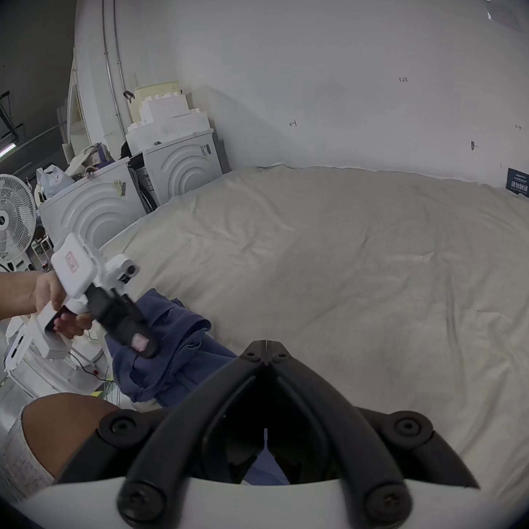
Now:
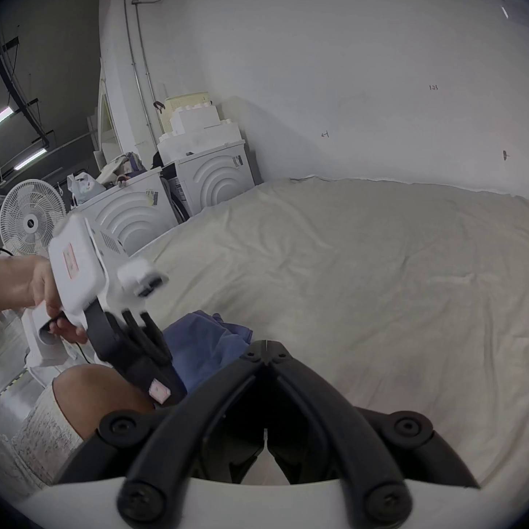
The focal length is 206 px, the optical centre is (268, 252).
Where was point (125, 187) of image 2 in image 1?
[94, 178]
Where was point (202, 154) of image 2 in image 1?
[170, 143]
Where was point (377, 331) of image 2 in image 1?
[337, 305]
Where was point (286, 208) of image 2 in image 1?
[252, 195]
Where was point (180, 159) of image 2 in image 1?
[148, 148]
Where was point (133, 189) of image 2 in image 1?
[101, 181]
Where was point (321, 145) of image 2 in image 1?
[289, 134]
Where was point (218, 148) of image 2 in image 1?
[186, 137]
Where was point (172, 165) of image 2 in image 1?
[140, 155]
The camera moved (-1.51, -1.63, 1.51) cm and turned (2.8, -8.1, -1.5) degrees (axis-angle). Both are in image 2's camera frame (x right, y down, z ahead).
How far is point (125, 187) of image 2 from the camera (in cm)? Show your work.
In image 1: (94, 178)
Lens distortion: too large to triangulate
Estimated depth ≈ 87.4 cm
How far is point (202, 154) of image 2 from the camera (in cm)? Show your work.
In image 1: (170, 143)
Lens distortion: too large to triangulate
Estimated depth ≈ 114.6 cm
